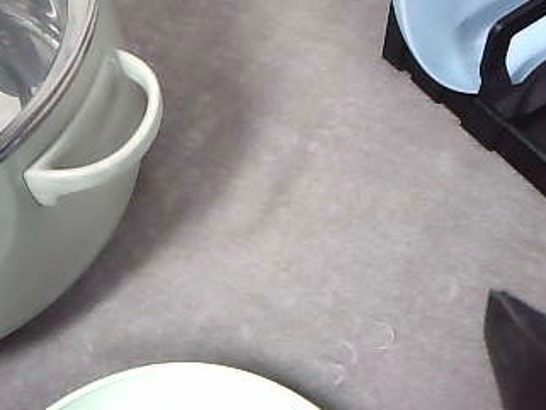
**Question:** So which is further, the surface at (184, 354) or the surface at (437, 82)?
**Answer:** the surface at (437, 82)

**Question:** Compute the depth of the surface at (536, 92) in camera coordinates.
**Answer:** about 44.4 centimetres

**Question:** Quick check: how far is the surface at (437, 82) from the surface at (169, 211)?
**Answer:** about 17.5 centimetres

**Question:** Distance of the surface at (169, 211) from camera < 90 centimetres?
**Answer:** yes

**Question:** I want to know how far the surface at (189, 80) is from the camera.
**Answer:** about 47.7 centimetres

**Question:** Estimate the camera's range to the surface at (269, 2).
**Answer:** about 51.2 centimetres

